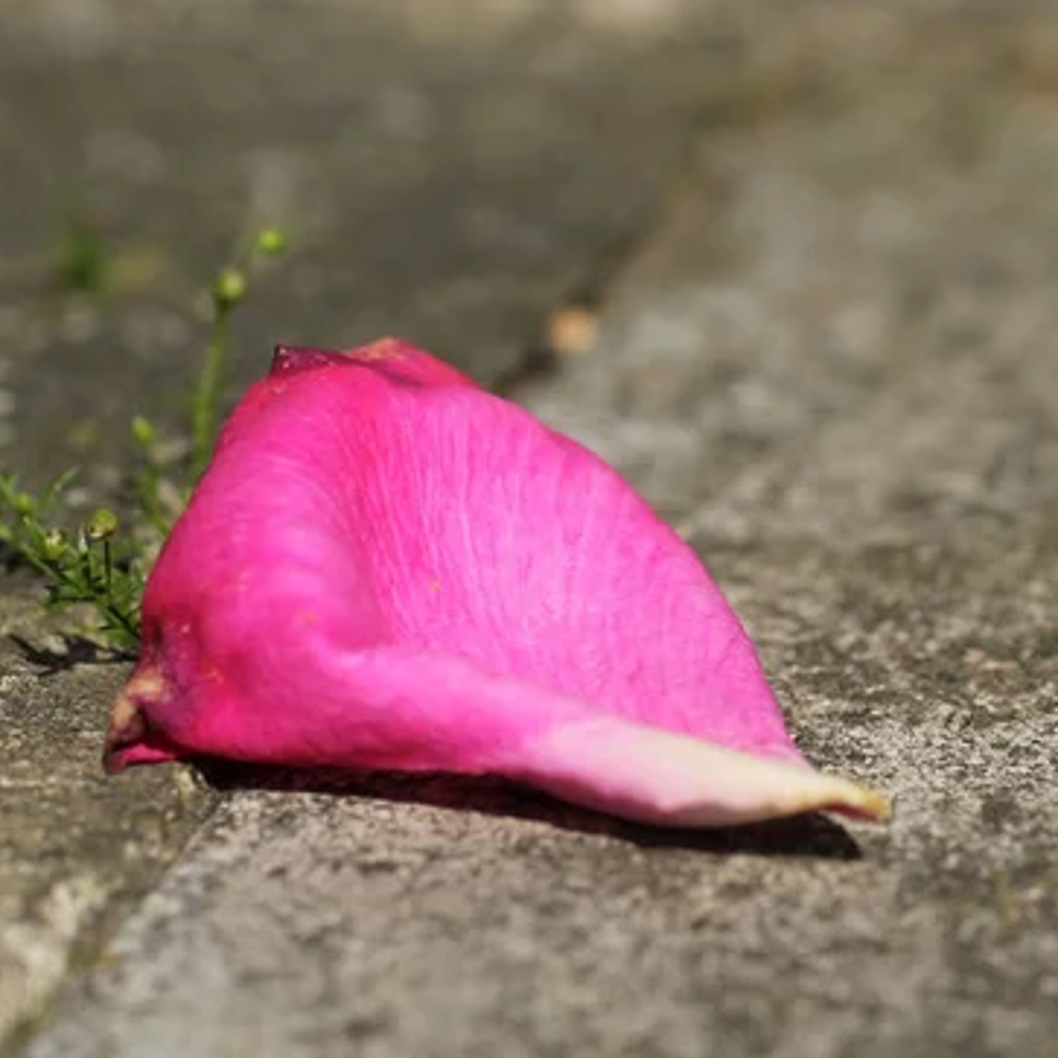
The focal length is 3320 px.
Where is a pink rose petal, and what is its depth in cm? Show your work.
Pixel: (450, 610)
Endpoints: (182, 517), (887, 802)
Apparent size = sqrt((887 - 182)**2 + (802 - 517)**2) = 760 px
Real size ~ 4.1 cm
Depth = focal length * real size / apparent size = 3320 * 4.1 / 760 = 17.9 cm
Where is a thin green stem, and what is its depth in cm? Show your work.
Pixel: (208, 400)
Endpoints: (190, 488), (222, 310)
Apparent size = sqrt((222 - 190)**2 + (488 - 310)**2) = 181 px
Real size ~ 1.1 cm
Depth = focal length * real size / apparent size = 3320 * 1.1 / 181 = 20.2 cm
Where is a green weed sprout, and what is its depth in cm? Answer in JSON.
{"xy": [27, 511], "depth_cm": 19.4}
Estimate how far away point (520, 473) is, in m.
0.191
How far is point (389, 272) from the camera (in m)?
0.269
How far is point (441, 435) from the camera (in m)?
0.190
